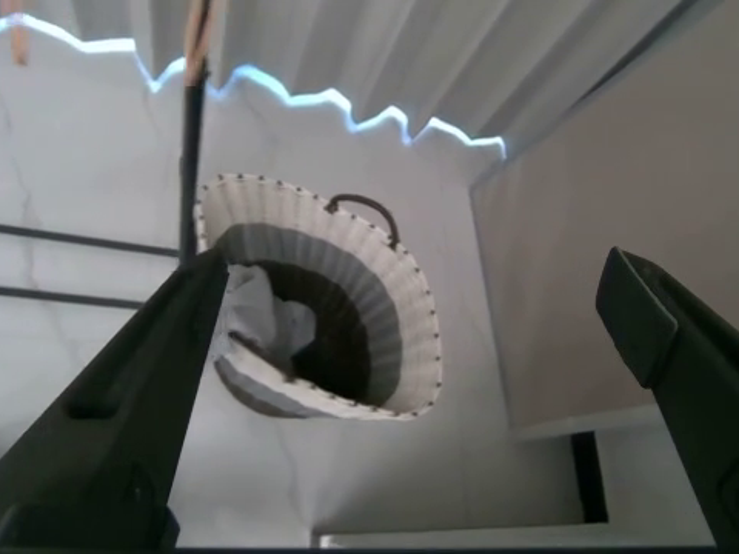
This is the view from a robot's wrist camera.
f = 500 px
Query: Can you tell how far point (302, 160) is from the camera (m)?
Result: 1.46
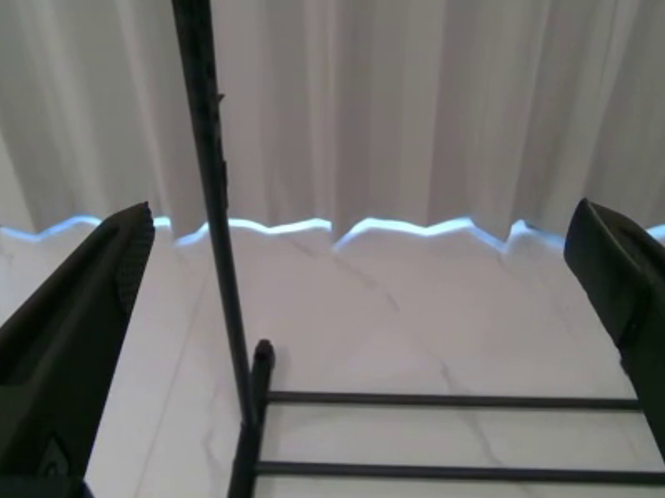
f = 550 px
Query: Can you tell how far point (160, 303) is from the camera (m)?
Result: 1.23
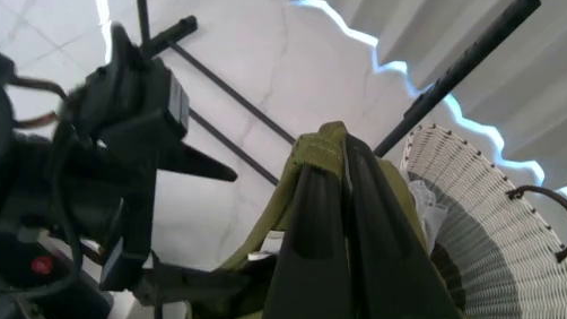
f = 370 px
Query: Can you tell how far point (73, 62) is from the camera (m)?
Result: 1.08
